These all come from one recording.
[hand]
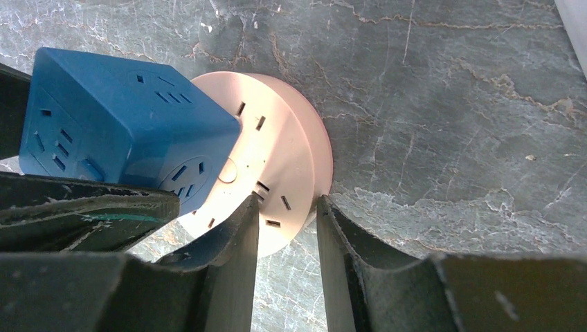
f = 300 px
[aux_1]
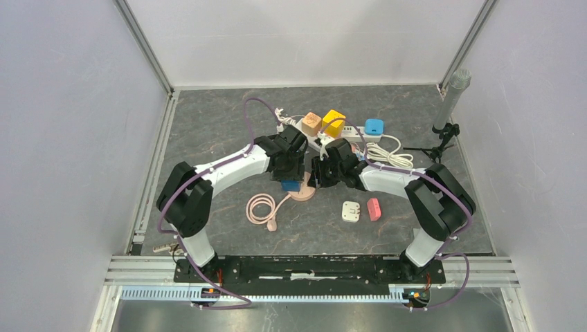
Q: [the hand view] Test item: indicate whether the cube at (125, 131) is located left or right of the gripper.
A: Going by the photo, left.
